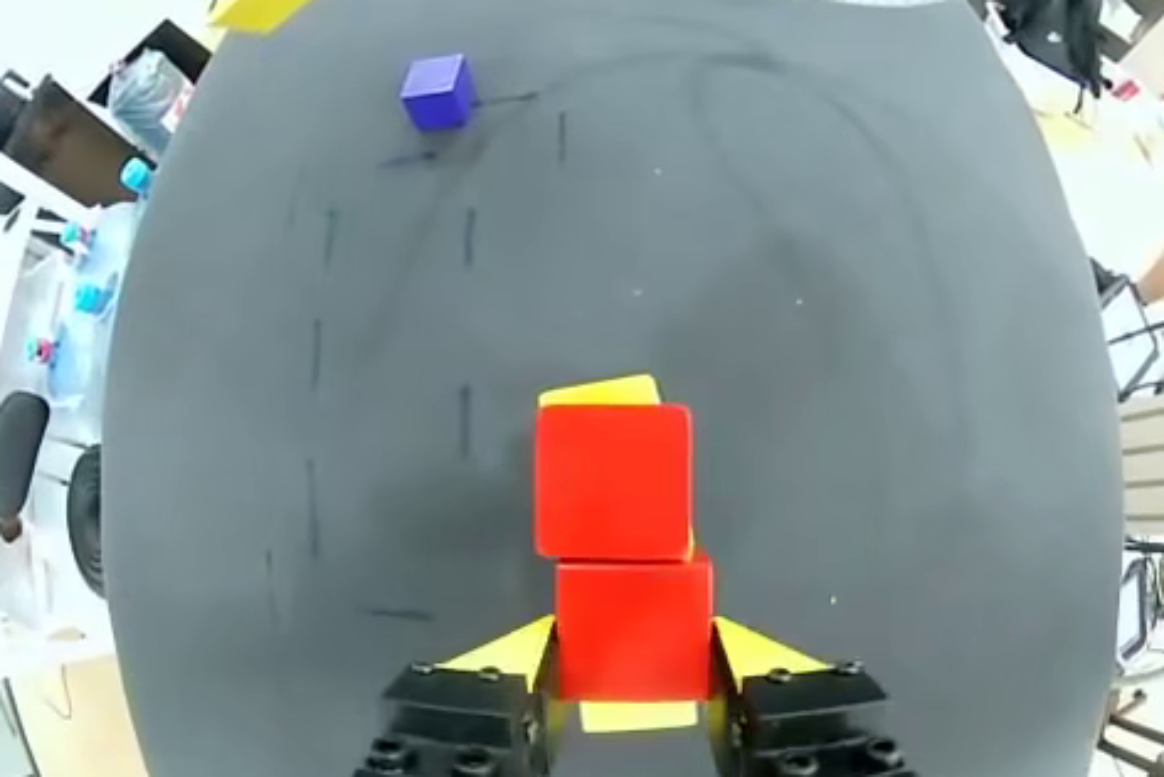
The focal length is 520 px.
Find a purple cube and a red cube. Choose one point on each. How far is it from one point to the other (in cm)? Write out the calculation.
Purple cube: at (437, 94), depth ≈ 21.4 cm
Red cube: at (612, 464), depth ≈ 9.7 cm
Offset in the image plane ≈ 20.3 cm
Depth offset = 21.4 − 9.7 = 11.7 cm
Straight-line distance = √(offset in the image plane² + depth offset²) = √(20.3² + 11.7²) = 23.4 cm
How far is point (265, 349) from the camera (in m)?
0.226
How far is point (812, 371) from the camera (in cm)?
22.4
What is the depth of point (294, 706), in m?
0.202
